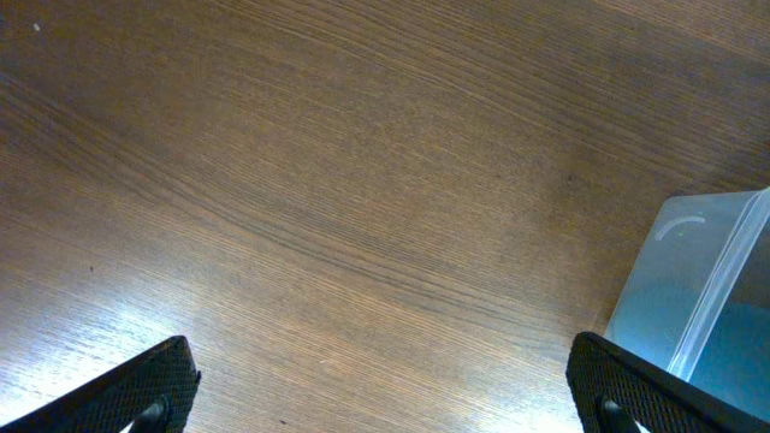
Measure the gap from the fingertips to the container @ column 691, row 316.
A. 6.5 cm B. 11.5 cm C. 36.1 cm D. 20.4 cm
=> D
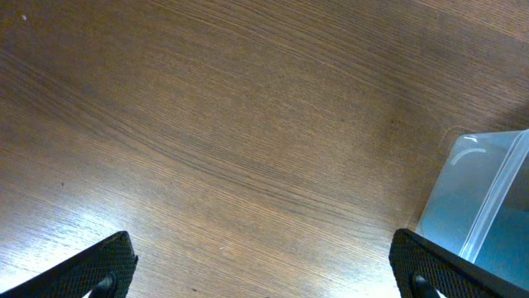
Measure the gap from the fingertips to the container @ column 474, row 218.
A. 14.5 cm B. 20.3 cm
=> B
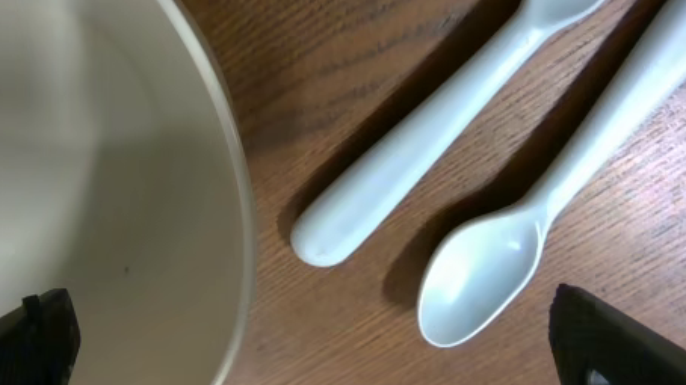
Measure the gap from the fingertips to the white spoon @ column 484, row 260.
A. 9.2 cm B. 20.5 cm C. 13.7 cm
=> A
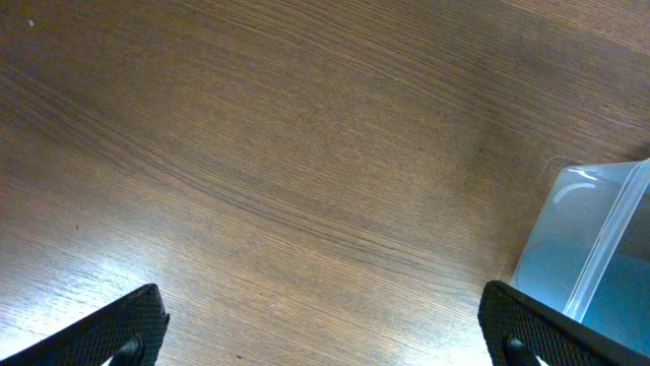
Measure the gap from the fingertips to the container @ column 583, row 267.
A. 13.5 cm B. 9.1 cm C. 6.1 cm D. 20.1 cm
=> D
